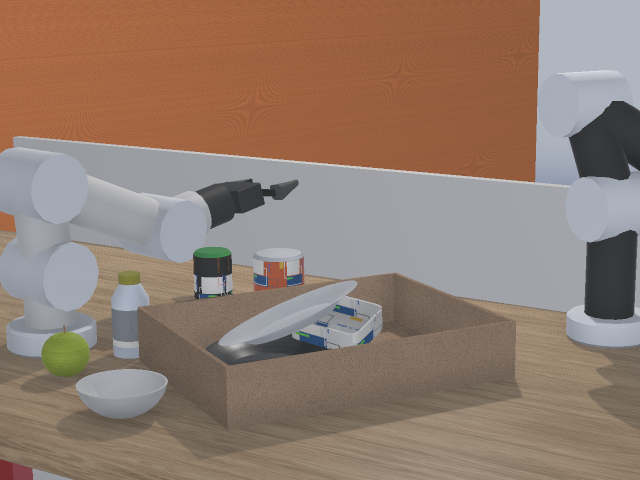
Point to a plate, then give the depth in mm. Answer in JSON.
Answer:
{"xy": [289, 315], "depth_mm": 1704}

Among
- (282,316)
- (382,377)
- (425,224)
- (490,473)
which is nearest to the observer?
(490,473)

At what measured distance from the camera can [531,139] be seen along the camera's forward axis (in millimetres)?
6857

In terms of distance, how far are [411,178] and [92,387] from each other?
0.79m

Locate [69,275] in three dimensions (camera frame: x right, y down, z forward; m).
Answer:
(-0.339, 0.048, 1.740)

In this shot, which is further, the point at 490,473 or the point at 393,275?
the point at 393,275

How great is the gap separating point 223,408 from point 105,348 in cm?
36.7

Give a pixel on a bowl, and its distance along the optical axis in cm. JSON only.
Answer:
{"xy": [122, 388], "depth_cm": 156.9}

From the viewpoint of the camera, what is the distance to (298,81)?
5.60 meters

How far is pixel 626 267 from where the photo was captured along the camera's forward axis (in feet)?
5.80

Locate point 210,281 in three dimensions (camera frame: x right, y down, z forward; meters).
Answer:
(-0.150, 0.057, 1.760)

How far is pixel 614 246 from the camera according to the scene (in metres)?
1.76

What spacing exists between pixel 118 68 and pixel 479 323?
11.368 feet

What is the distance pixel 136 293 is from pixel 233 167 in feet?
2.17

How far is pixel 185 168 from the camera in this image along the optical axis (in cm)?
241.4

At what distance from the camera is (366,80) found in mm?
5901

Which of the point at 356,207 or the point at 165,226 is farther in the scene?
the point at 356,207

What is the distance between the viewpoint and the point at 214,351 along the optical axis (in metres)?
1.70

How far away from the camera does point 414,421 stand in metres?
1.49
